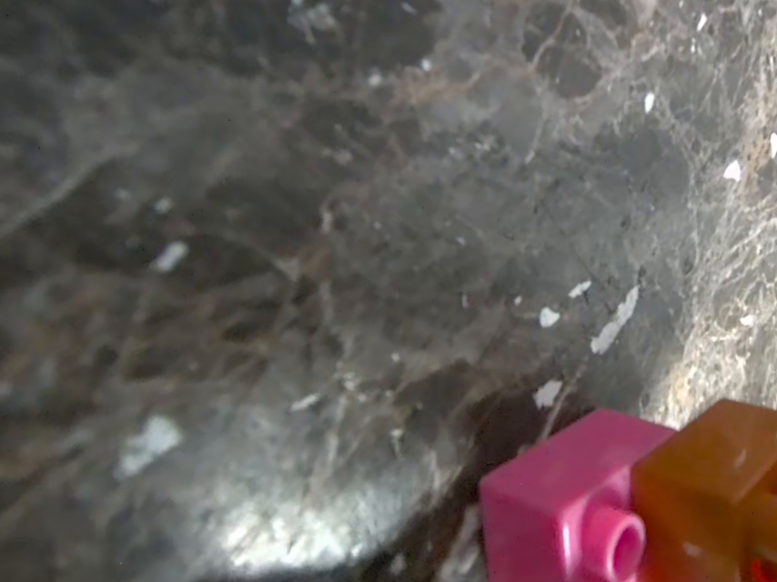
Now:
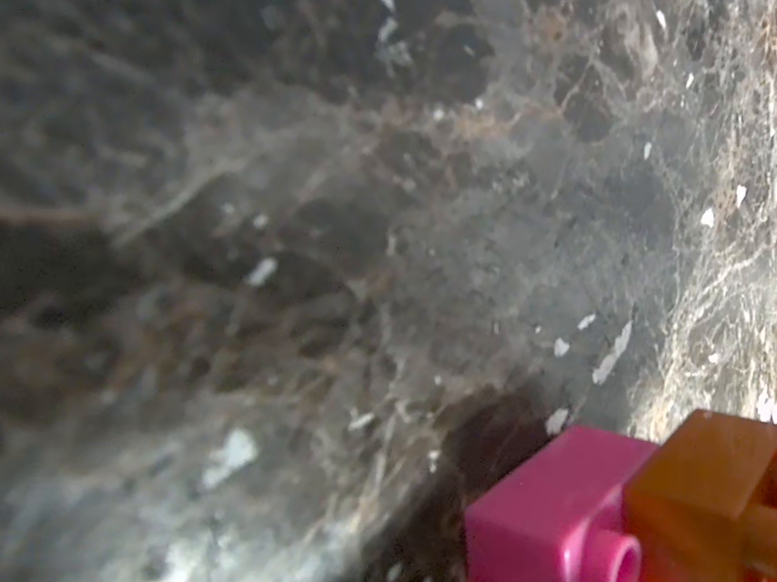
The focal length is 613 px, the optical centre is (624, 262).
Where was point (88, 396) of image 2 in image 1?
out of view
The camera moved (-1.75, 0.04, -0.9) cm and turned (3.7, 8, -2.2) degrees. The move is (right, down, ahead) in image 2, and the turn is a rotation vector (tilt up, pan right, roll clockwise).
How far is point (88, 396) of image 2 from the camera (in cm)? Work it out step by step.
Match in image 1: out of view, so can't triangulate
Depth: about 5.4 cm
